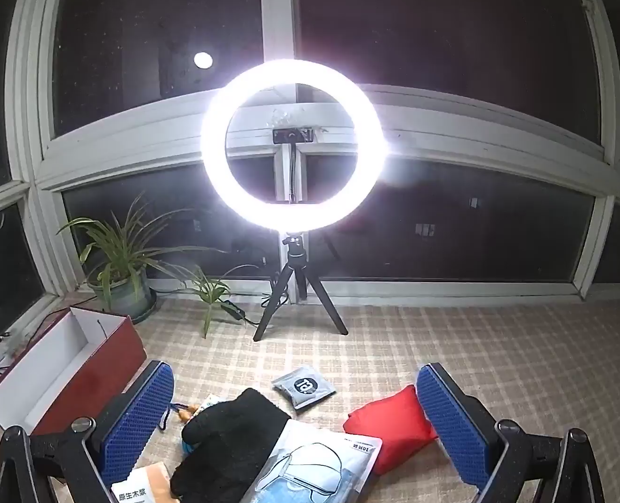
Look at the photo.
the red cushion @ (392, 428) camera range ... 12.0in
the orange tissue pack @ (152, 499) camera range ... 7.8in
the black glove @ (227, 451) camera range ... 11.3in
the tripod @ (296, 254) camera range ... 19.3in
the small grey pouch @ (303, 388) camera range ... 16.5in
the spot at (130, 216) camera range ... 23.0in
